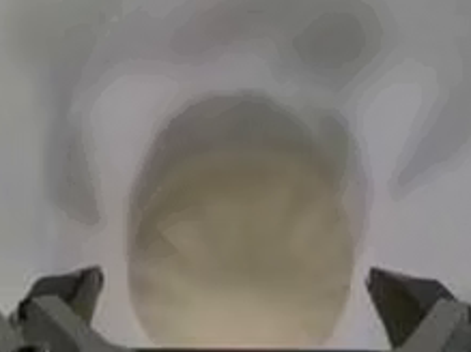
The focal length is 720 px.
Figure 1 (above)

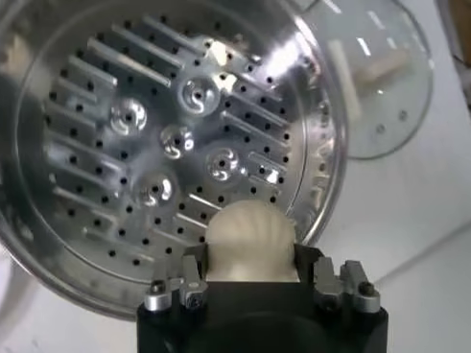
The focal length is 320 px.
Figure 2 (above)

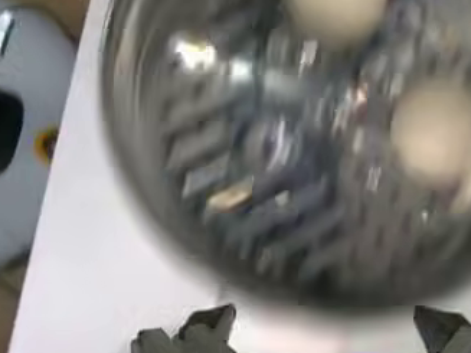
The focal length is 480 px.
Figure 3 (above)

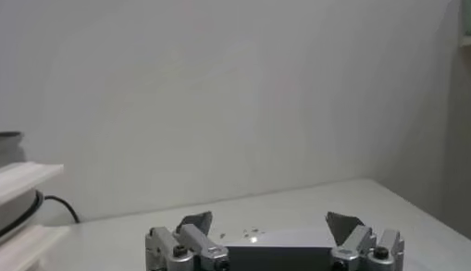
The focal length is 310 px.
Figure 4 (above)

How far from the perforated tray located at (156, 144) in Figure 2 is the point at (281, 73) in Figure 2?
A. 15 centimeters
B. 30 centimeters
A. 15 centimeters
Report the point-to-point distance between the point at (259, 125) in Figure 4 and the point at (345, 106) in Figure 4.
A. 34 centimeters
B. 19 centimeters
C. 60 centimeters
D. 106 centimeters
B. 19 centimeters
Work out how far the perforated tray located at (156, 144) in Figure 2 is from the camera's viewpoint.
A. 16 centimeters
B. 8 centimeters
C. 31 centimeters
C. 31 centimeters
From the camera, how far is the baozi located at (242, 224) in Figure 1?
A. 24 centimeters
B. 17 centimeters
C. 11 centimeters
A. 24 centimeters
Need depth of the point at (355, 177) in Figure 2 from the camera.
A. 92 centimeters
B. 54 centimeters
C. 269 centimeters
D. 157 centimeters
B. 54 centimeters
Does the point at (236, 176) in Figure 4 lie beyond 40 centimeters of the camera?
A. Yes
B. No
A. Yes
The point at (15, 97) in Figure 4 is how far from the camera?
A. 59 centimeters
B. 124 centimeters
A. 59 centimeters
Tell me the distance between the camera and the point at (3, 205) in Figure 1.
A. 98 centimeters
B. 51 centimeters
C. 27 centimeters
C. 27 centimeters
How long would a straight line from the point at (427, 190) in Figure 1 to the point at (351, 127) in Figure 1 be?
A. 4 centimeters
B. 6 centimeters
A. 4 centimeters
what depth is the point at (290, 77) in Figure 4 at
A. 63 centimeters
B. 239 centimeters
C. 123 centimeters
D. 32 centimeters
A. 63 centimeters
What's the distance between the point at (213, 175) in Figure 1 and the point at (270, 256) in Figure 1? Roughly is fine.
3 centimeters.
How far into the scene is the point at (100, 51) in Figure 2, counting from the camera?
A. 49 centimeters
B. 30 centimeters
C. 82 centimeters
B. 30 centimeters
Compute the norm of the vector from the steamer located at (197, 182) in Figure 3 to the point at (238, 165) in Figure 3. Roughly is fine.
3 centimeters.
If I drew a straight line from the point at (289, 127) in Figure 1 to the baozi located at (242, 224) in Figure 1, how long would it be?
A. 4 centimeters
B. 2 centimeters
A. 4 centimeters
